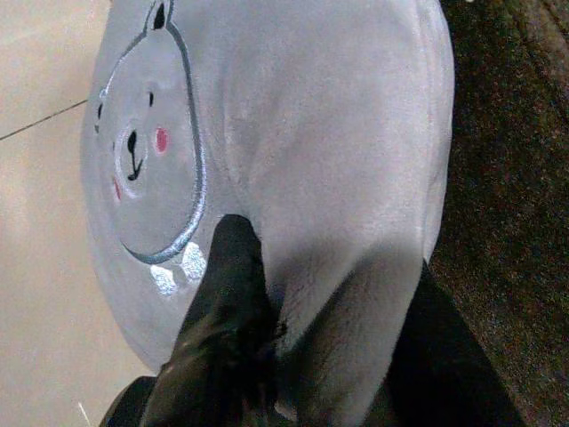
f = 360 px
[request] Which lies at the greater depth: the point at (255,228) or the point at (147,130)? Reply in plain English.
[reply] Between the point at (255,228) and the point at (147,130), the more distant from the lens is the point at (147,130).
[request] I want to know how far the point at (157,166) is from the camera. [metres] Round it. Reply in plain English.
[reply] The range from the camera to the point at (157,166) is 0.12 metres.
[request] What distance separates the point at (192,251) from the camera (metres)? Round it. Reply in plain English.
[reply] Measured from the camera, the point at (192,251) is 0.11 metres away.
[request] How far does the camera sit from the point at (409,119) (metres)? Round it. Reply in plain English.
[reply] The z-distance from the camera to the point at (409,119) is 0.06 metres.
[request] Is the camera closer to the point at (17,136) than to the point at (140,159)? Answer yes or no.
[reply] No.
